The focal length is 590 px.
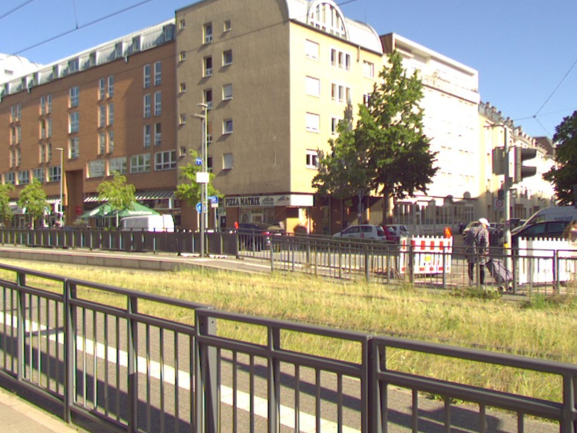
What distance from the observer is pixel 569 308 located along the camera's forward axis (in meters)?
10.1

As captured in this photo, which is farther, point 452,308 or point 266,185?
point 266,185

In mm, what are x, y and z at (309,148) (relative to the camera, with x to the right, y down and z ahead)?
(1515, -4996, 44518)

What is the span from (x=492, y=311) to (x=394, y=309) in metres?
1.56

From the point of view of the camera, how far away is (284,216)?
44852 millimetres

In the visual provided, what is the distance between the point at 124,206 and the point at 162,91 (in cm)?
1167

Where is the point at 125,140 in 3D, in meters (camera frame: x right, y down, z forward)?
(-16.07, -7.21, 57.25)

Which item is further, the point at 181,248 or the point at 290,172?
the point at 290,172

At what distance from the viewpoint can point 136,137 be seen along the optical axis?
5598 cm

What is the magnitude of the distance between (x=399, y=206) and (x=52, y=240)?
126ft

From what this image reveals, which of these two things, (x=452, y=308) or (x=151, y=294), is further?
(x=151, y=294)

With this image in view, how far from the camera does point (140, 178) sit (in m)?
55.6

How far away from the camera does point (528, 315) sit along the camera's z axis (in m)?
9.20

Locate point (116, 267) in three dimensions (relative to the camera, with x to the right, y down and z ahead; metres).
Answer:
(-5.51, 1.60, 18.75)

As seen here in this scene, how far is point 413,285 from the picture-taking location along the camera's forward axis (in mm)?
12349

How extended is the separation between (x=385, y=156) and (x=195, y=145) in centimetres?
1645

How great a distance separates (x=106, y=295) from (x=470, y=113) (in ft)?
214

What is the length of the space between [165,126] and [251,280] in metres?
41.4

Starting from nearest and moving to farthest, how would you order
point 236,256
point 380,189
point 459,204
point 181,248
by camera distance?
1. point 236,256
2. point 181,248
3. point 380,189
4. point 459,204

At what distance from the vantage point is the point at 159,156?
57505 millimetres

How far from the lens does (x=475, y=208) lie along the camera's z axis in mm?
71391

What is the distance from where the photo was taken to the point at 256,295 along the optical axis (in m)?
12.0

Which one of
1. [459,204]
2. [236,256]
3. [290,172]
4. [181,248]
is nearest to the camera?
[236,256]
